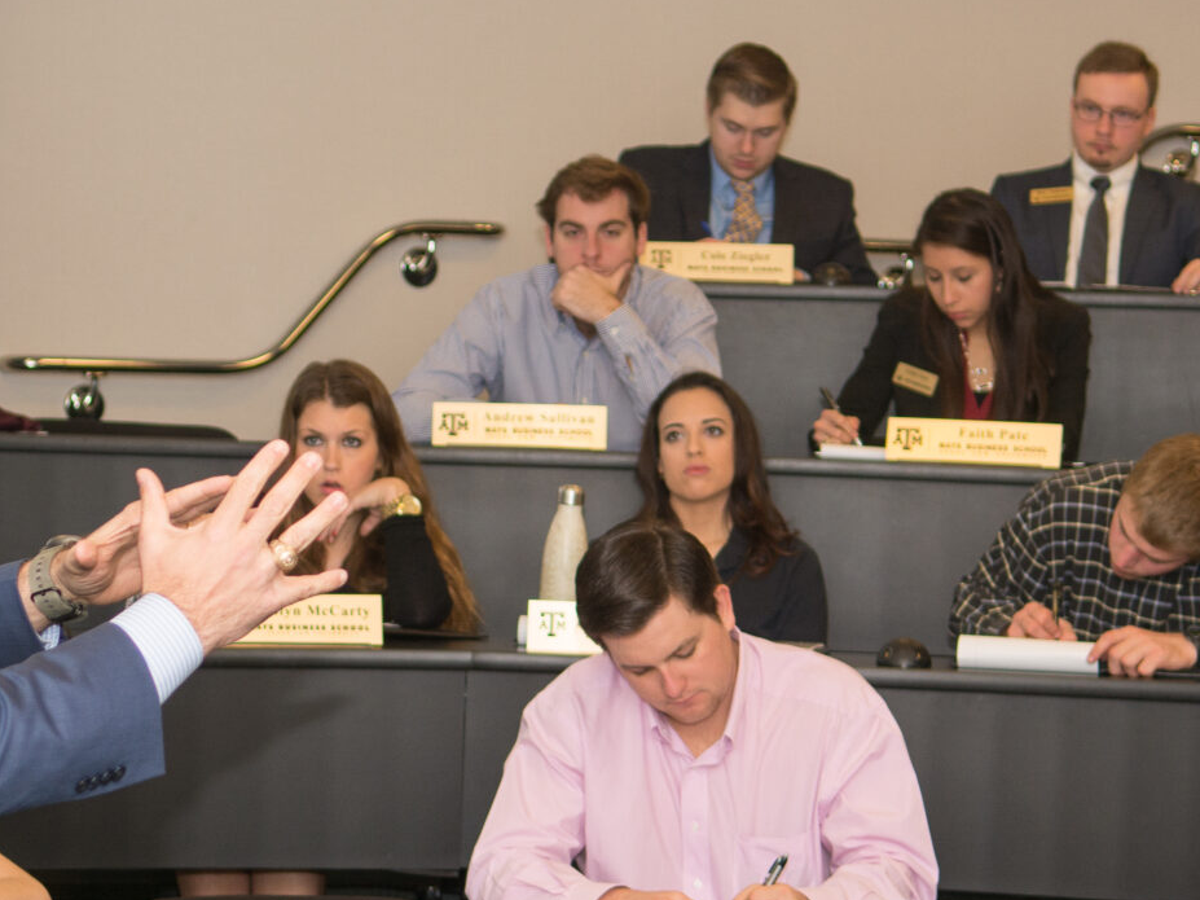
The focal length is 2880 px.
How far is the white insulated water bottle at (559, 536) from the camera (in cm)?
472.3
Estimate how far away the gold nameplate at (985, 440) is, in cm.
496.9
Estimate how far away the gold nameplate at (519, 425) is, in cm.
502.3
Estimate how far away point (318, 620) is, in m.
4.305
